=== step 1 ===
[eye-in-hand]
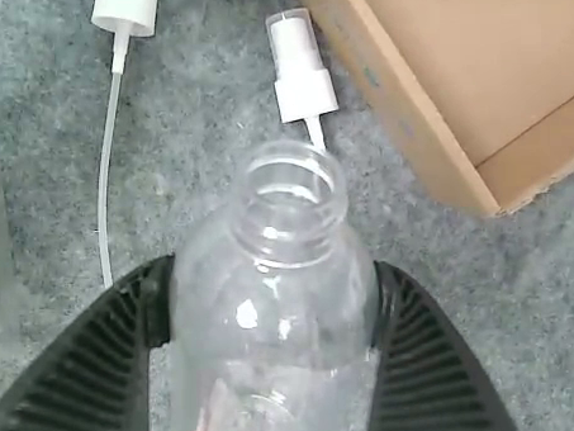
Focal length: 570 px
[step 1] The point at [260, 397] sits 128 millimeters from the camera.
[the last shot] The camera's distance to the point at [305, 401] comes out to 130 millimeters.
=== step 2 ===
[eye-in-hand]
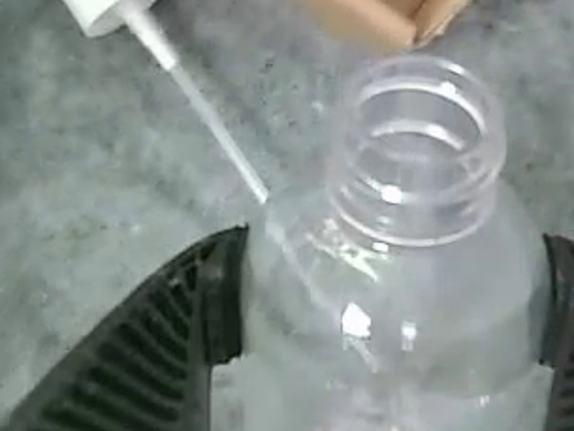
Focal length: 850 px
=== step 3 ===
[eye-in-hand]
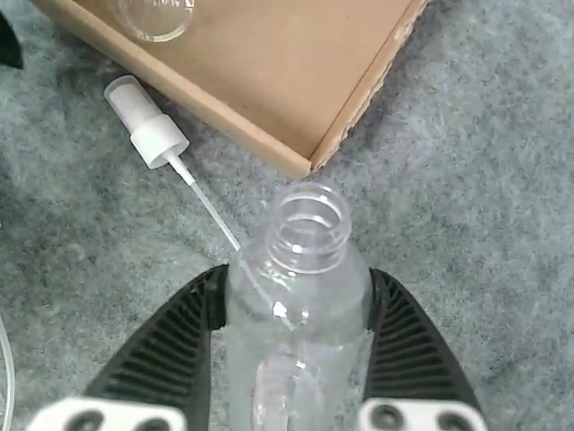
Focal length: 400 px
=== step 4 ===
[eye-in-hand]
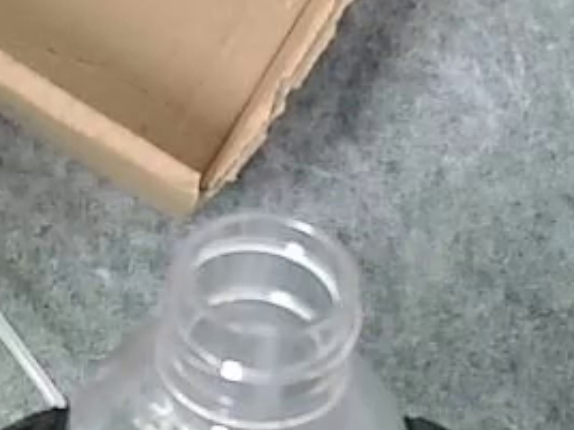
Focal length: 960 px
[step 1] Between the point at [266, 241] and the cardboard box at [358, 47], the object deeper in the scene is the cardboard box at [358, 47].
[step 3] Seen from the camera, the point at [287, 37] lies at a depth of 213 millimeters.
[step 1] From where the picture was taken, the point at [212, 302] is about 120 millimeters away.
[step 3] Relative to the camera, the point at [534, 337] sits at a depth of 225 millimeters.
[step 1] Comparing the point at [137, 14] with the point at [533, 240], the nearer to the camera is the point at [137, 14].
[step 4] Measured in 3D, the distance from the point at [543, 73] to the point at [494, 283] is 50 millimeters.
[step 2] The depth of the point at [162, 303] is 115 millimeters.
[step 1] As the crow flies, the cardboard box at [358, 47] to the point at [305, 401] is 126 millimeters.
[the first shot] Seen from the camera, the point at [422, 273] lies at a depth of 251 millimeters.
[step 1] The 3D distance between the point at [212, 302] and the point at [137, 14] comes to 134 millimeters.
